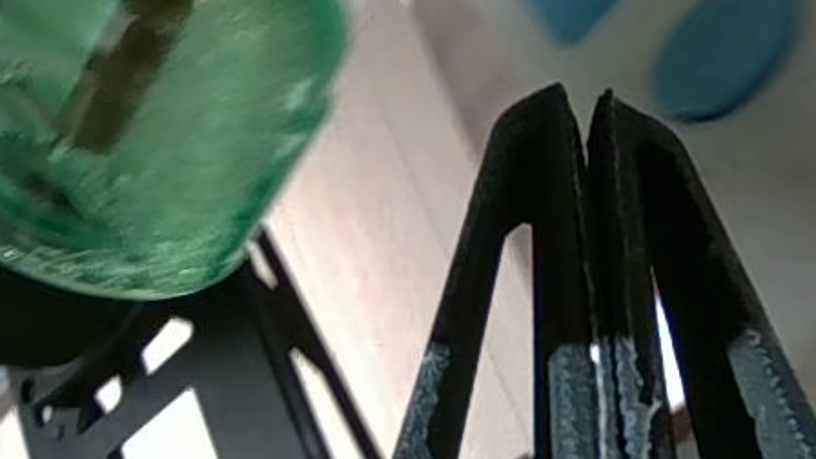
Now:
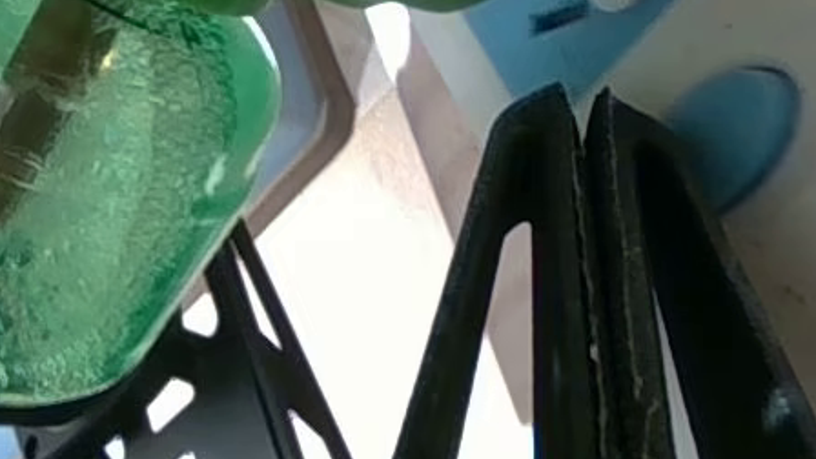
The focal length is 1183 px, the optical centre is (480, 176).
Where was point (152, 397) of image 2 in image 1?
[149, 339]
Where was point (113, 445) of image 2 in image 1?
[109, 386]
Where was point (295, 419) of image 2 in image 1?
[296, 354]
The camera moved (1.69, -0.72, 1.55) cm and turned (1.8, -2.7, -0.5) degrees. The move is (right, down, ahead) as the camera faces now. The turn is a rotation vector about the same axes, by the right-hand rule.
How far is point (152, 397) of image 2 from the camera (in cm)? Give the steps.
In image 1: (149, 339)
Lens distortion: small
Without the rotation = (149, 339) rotated by (-1.8, 2.7, 0.5) degrees = (205, 372)
Disparity in x = 205 - 152 = 53 px
Pixels from centre = 205 - 480 = -275 px
Depth = (focal length · move right - pixels from centre · move ahead) / disparity = (1183 · 1.69 - (-275) · 1.55) / 53 = (1999.27 - (-426.25)) / 53 = 2425.52 / 53 = 45.8 cm
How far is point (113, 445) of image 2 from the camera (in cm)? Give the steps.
In image 1: (109, 386)
Lens distortion: small
Without the rotation = (109, 386) rotated by (-1.8, 2.7, 0.5) degrees = (165, 418)
Disparity in x = 165 - 113 = 52 px
Pixels from centre = 165 - 480 = -315 px
Depth = (focal length · move right - pixels from centre · move ahead) / disparity = (1183 · 1.69 - (-315) · 1.55) / 52 = (1999.27 - (-488.25)) / 52 = 2487.52 / 52 = 47.8 cm
